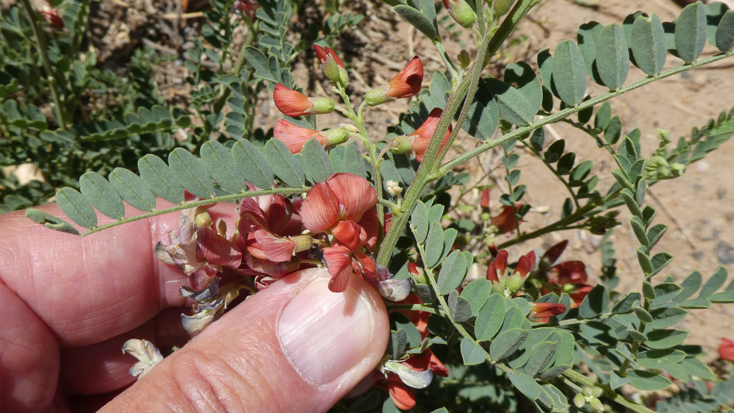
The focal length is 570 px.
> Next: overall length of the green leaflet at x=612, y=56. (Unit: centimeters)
1.1 cm
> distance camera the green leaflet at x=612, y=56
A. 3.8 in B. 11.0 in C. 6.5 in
A.
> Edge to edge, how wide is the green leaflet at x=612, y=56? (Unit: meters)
0.006 m
